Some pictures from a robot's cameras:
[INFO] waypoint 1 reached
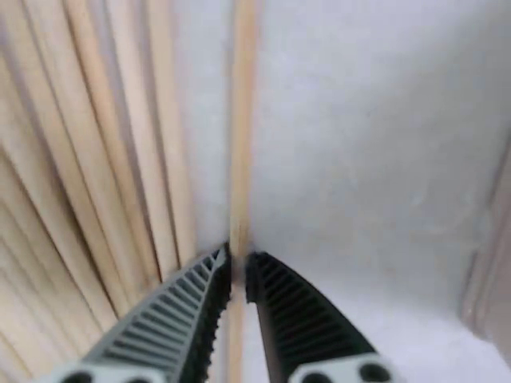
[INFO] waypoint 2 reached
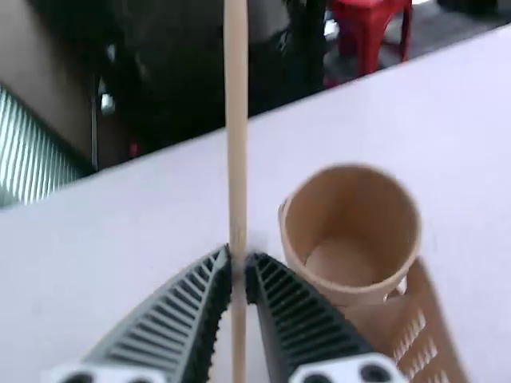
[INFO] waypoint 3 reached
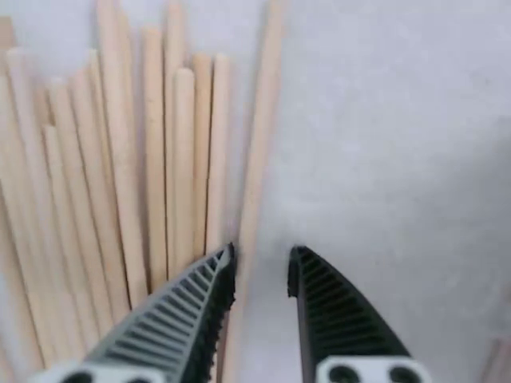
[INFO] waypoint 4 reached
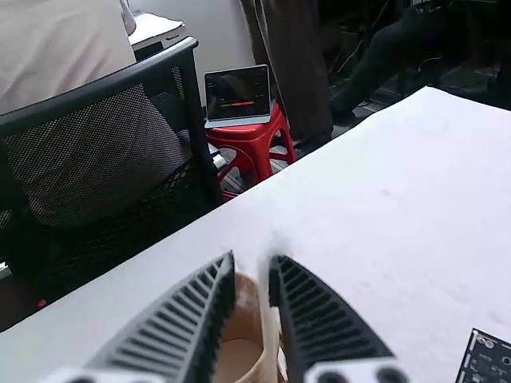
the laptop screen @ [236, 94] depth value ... 146.6 centimeters.
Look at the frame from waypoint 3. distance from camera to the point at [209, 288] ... 10.6 centimeters.
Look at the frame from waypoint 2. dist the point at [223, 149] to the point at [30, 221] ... 28.2 centimeters.
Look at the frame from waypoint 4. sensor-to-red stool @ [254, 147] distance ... 140.3 centimeters.
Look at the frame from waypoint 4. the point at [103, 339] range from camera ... 43.2 centimeters.
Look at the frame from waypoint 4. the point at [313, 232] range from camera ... 48.7 centimeters.
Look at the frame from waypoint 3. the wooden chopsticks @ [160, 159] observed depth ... 11.8 centimeters.
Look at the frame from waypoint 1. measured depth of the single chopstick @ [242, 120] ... 10.6 centimeters.
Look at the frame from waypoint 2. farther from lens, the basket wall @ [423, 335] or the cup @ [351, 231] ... The cup.
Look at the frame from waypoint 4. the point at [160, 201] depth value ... 77.6 centimeters.
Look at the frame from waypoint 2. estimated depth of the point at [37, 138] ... 104.7 centimeters.
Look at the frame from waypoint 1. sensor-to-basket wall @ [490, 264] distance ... 12.5 centimeters.
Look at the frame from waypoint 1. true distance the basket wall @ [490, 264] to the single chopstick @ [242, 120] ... 9.8 centimeters.
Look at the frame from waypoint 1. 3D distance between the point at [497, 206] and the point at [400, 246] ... 3.2 centimeters.
